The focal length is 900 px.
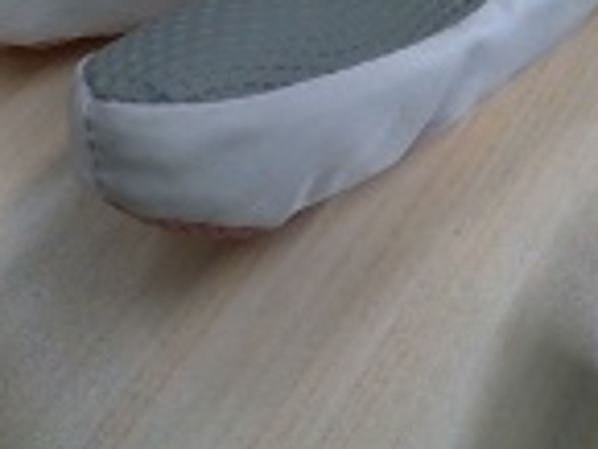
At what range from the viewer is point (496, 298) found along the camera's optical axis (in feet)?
0.368

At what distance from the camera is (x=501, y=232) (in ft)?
0.381

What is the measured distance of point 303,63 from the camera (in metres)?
0.089

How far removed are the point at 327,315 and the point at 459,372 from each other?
0.017m

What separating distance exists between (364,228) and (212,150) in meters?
0.033

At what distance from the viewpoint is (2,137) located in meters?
0.115

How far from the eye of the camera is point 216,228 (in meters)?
0.095

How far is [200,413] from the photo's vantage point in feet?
0.334

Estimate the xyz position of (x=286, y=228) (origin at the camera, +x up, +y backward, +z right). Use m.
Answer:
(0.000, -0.113, -0.002)

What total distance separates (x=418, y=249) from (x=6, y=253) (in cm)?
5.1

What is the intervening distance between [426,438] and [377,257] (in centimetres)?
2.3

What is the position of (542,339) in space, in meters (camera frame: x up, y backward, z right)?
(-0.014, -0.110, 0.028)

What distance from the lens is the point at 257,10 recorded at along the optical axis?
9.5cm

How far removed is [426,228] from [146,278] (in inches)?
1.41

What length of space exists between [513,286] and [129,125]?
0.054 meters

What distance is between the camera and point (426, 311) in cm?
11.0

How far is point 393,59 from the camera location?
9.3 cm

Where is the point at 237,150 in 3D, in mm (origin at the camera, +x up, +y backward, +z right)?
(7, -88, -6)
